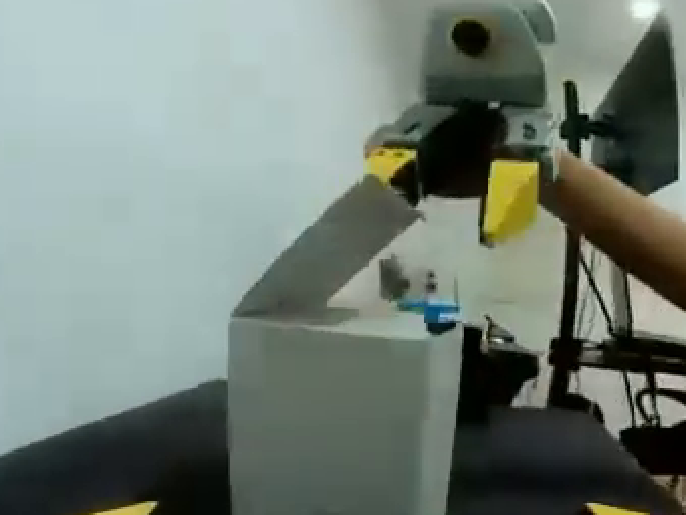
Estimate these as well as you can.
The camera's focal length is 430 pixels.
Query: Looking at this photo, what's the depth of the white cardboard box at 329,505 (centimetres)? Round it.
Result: 11
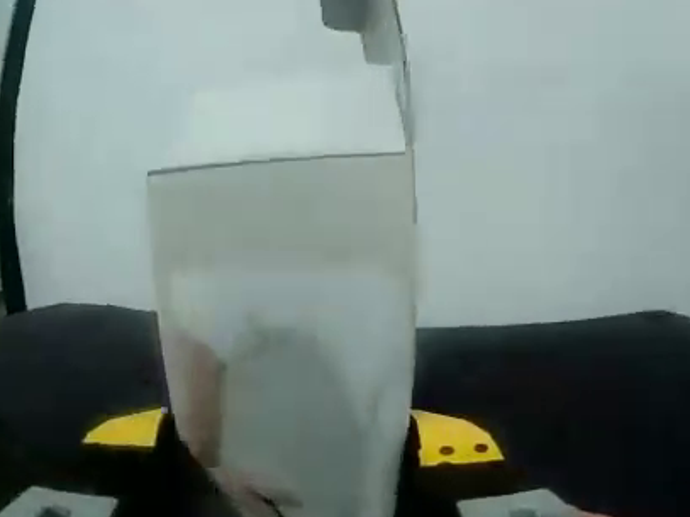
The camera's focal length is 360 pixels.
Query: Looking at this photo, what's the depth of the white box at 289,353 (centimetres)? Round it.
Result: 7
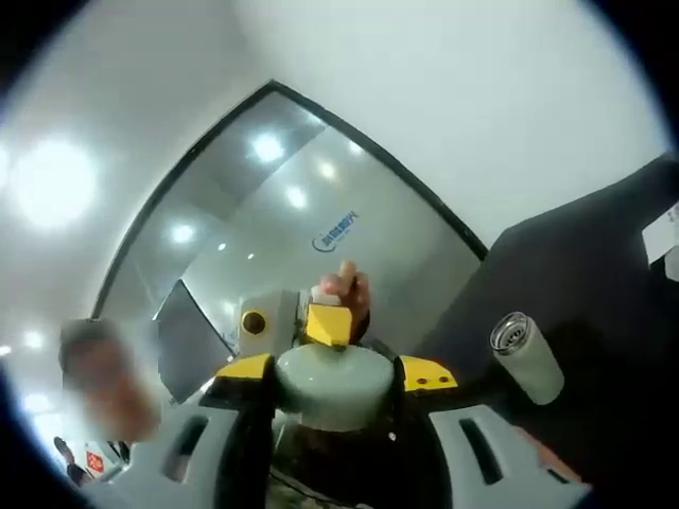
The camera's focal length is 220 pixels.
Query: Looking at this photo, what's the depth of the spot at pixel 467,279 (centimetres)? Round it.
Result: 98
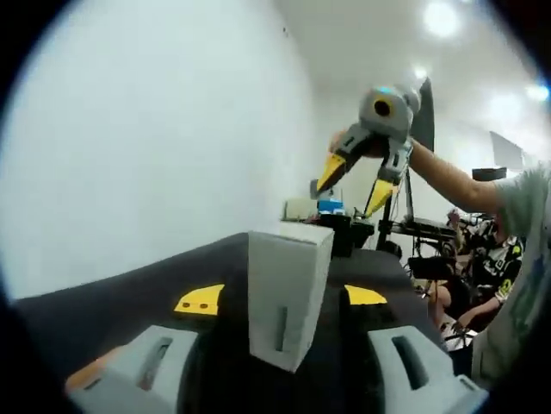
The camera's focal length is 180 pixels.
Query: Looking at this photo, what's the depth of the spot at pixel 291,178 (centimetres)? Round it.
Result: 148
